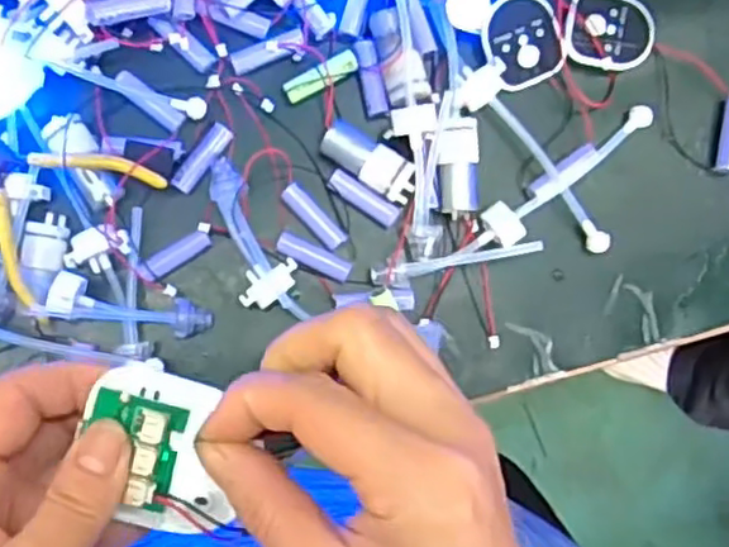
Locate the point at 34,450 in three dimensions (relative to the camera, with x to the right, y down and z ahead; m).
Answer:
(-0.106, 0.056, 0.255)

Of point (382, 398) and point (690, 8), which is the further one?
point (690, 8)

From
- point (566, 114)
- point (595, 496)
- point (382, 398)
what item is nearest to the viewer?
point (382, 398)

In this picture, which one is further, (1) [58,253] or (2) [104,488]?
(1) [58,253]

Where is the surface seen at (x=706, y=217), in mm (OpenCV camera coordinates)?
(233, -39, 575)

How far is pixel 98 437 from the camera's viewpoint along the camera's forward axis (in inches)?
9.40

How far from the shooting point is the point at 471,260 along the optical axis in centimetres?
53.6

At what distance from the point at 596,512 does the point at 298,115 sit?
108.7cm

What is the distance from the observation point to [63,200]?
1.728 ft

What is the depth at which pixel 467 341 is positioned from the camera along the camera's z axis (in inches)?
21.41

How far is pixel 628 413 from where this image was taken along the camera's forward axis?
4.605ft

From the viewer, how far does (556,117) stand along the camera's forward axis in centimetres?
56.0

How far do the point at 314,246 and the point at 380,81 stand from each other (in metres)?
0.116

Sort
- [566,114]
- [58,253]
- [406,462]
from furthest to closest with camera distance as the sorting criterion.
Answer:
[566,114]
[58,253]
[406,462]

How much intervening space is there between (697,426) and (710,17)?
0.958 meters

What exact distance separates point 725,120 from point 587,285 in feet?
0.479

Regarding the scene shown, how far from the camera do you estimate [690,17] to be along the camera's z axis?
0.582m

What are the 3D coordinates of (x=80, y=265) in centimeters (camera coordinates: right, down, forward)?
(-18.0, -0.5, 50.5)

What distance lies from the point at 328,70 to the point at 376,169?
7.2cm

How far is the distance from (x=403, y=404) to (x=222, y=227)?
0.321 metres

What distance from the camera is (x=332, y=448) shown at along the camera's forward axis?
0.215 metres

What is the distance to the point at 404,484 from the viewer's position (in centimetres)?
20.7

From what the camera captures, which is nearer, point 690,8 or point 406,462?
point 406,462
